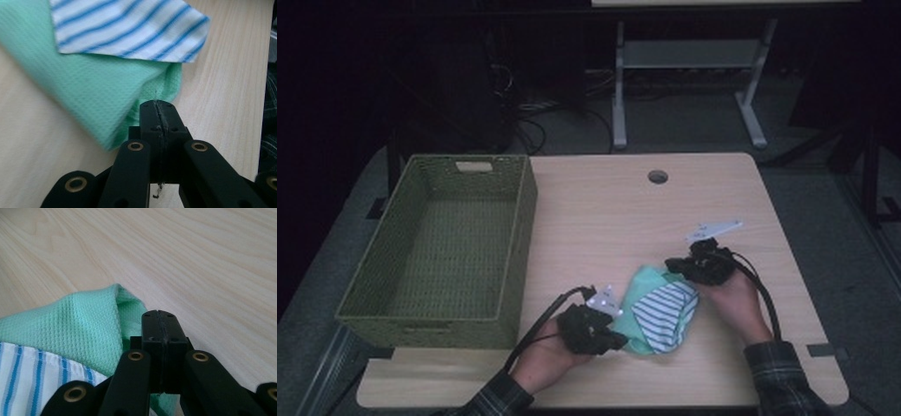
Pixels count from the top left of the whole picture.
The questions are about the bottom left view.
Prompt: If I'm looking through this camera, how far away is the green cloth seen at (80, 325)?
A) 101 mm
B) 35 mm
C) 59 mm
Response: A

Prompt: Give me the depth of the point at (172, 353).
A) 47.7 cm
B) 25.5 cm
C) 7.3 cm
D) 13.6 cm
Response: C

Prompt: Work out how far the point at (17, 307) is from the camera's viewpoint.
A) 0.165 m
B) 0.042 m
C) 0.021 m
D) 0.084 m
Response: A

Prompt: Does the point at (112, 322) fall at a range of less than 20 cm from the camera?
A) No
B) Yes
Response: B

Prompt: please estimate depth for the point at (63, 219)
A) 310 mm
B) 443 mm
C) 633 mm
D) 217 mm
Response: D

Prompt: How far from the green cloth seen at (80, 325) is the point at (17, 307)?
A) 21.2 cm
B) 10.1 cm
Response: B

